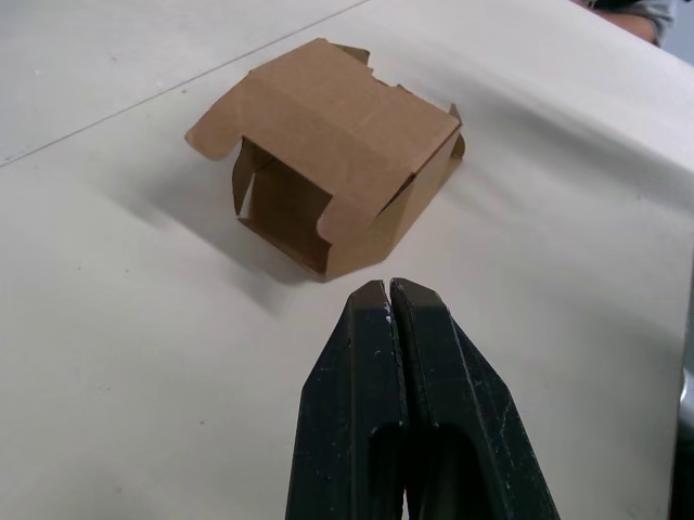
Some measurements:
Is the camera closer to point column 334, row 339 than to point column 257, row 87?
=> yep
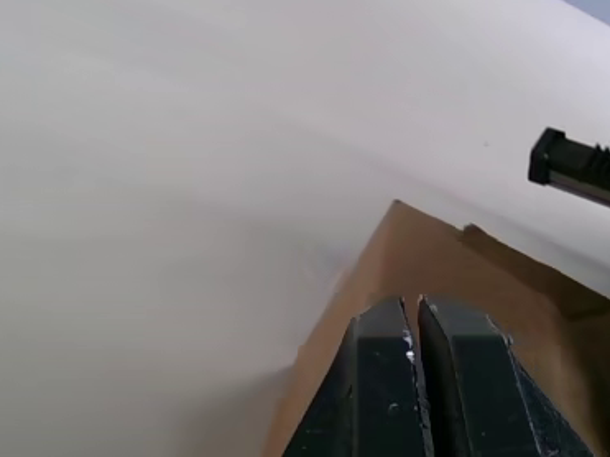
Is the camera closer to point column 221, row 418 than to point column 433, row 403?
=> nope
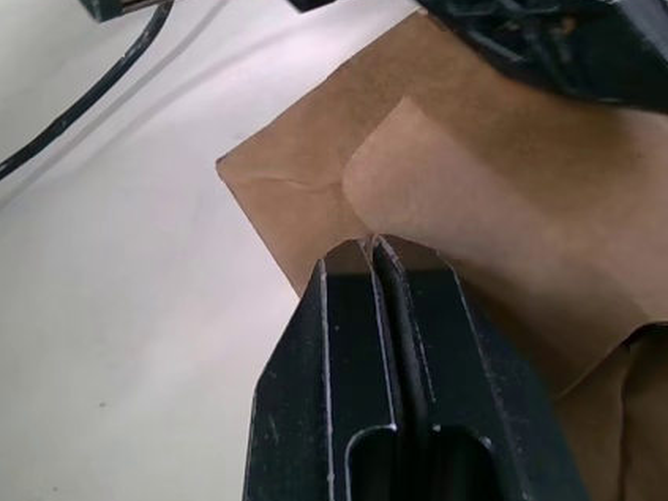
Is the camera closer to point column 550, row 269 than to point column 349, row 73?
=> yep
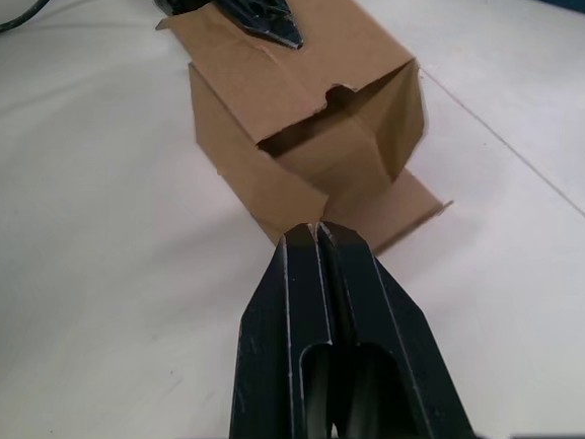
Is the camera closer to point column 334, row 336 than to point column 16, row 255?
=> yep
